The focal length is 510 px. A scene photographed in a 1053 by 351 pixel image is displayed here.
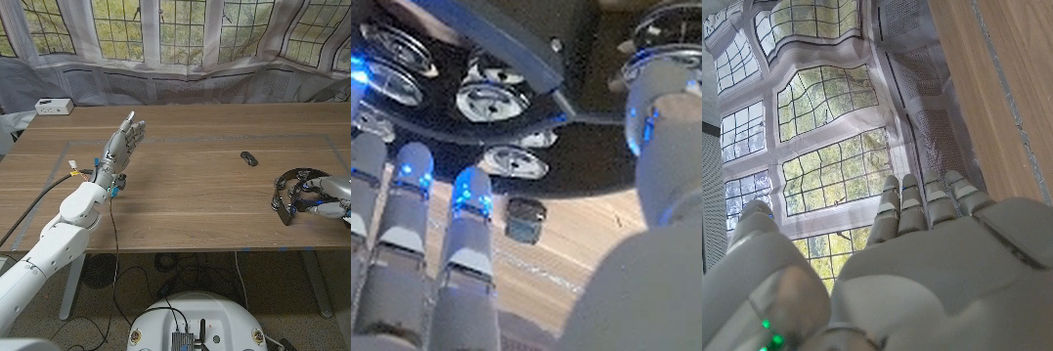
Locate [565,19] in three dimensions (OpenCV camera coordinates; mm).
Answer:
(12, -51, 192)

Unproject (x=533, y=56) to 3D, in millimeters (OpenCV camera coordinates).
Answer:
(1, -37, 180)

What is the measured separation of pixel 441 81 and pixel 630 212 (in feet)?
0.602

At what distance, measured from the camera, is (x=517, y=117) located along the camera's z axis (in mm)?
228

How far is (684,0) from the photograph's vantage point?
192mm

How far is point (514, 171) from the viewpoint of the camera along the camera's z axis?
0.281 m

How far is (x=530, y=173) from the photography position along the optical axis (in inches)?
10.90

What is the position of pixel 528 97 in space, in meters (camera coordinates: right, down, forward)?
(-0.001, -0.030, 0.224)

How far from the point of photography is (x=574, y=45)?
0.197m

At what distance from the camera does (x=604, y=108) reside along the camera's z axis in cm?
19.7

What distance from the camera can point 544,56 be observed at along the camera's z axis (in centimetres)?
18.1

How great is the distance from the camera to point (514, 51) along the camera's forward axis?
0.594 ft

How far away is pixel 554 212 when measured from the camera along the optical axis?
0.415 meters
